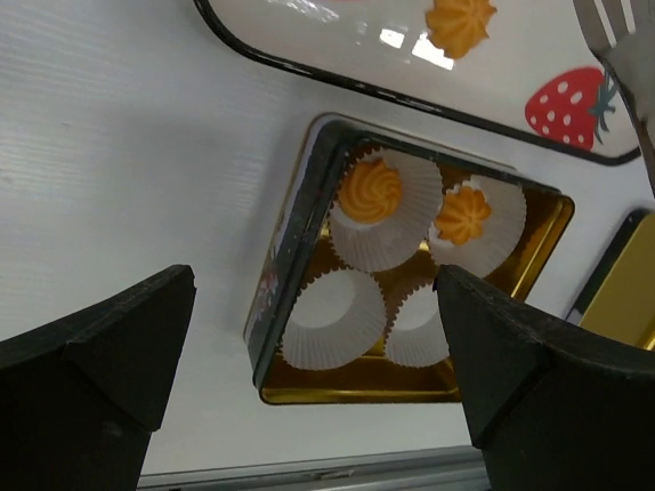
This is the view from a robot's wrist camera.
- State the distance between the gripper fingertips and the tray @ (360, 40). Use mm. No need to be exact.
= 149
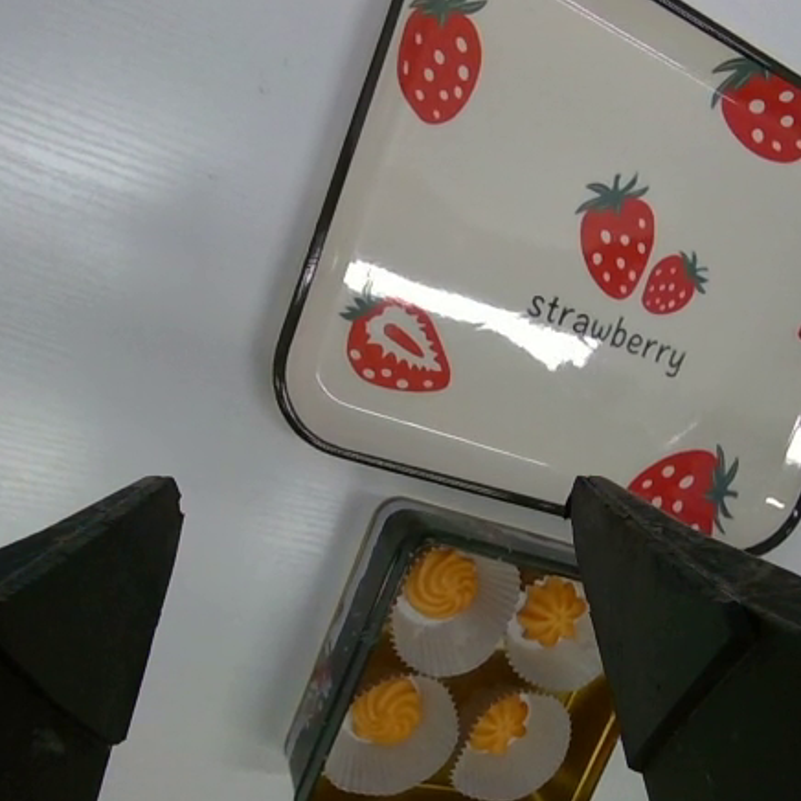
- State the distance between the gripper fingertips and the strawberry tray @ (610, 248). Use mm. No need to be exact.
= 284
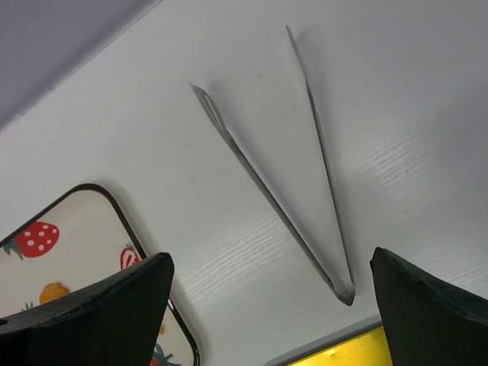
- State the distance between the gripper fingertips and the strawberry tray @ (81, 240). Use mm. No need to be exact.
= 360
